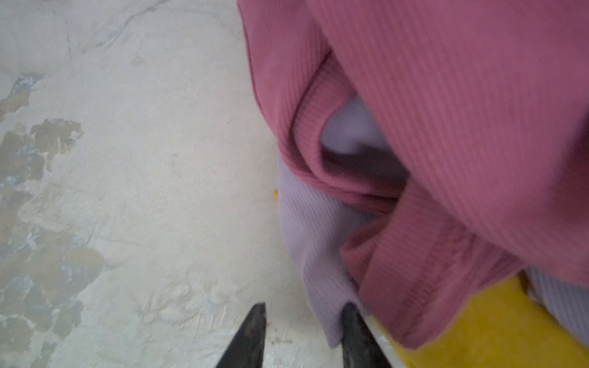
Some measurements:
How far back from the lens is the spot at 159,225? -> About 147 mm.
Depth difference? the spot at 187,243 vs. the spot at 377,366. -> Around 79 mm deeper.
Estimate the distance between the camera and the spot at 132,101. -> Close to 166 mm.
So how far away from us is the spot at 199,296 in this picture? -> Looks like 135 mm.
